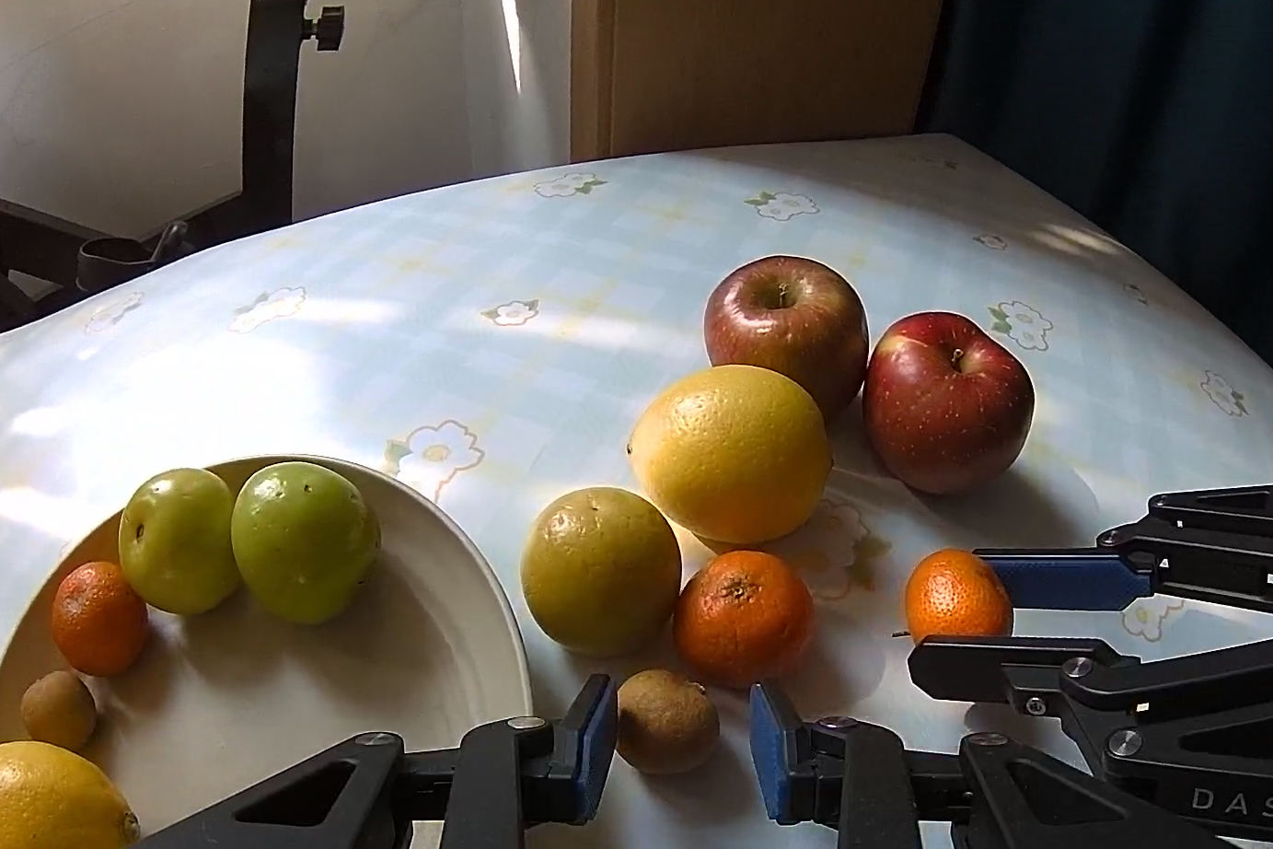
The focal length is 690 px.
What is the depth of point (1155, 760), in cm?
10.3
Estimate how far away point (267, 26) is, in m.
0.455
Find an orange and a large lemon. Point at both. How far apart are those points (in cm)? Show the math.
Orange: pixel (746, 614), depth ≈ 18.0 cm
Large lemon: pixel (730, 452), depth ≈ 19.6 cm
Difference in the image plane ≈ 4.4 cm
Depth difference = 19.6 - 18.0 = 1.6 cm
Distance = √(difference in the image plane² + depth difference²) = √(4.4² + 1.6²) = 4.7 cm
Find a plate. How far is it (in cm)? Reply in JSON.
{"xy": [234, 693], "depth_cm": 17.6}
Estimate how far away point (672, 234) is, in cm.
35.9
